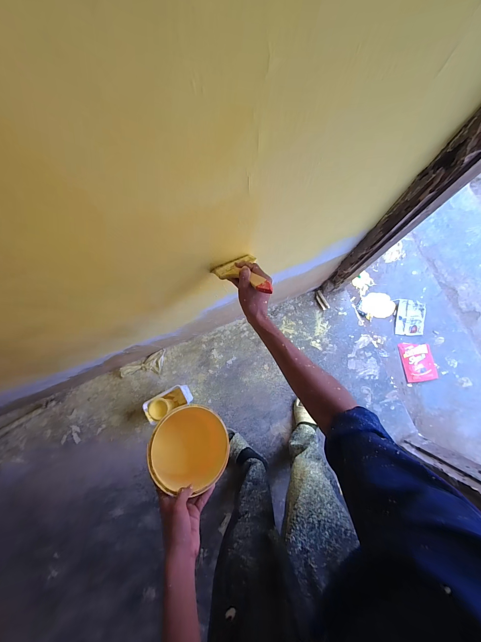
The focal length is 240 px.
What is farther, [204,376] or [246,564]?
[204,376]

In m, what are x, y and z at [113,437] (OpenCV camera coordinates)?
(-0.644, 0.591, 1.231)

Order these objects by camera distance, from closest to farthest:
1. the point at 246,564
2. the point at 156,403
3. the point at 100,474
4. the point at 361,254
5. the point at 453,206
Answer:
the point at 246,564 → the point at 361,254 → the point at 156,403 → the point at 100,474 → the point at 453,206

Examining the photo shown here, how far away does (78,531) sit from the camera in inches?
47.44

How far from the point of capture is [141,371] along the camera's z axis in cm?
124.1

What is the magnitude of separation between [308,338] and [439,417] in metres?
0.723

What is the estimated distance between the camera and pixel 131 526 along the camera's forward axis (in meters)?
1.163

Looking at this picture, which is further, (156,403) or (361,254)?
(156,403)

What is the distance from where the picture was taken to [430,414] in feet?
3.835

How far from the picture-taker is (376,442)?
30.3 cm

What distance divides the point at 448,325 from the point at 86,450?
6.423 feet

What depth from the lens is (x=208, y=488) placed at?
0.489 m

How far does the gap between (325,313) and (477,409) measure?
861mm

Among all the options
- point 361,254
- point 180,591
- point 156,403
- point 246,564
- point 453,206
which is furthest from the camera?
point 453,206

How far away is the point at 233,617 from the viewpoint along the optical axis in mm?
467

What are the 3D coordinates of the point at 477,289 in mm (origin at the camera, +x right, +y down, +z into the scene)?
(1273, -172, 1305)

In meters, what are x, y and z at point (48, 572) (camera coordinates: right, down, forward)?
(-0.935, 1.226, 1.183)

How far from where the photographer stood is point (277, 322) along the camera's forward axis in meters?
1.247

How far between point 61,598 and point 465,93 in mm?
2213

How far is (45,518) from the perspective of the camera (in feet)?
4.086

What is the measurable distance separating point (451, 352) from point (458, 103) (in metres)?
1.244

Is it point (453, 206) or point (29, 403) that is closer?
point (29, 403)

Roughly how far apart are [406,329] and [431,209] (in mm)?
836
